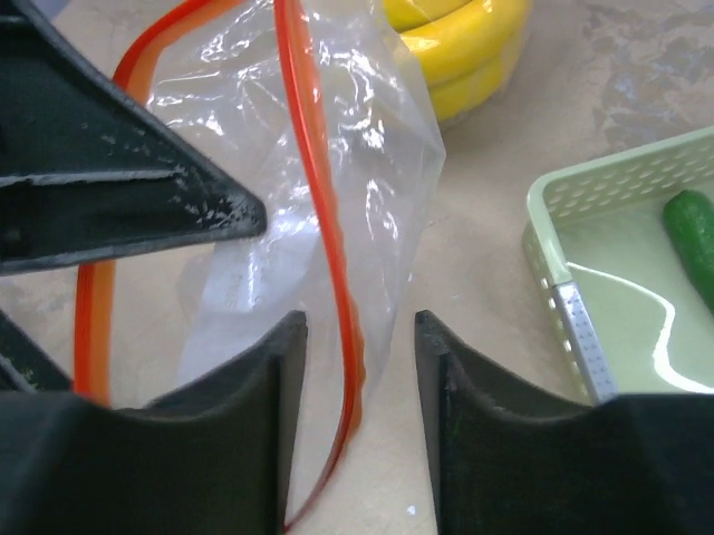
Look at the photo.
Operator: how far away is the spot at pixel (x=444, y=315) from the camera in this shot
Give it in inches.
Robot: 12.9 in
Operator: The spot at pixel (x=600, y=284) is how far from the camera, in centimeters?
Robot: 31.4 cm
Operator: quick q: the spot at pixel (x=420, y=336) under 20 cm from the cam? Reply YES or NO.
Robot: YES
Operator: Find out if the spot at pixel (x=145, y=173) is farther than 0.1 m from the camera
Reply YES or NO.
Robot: YES
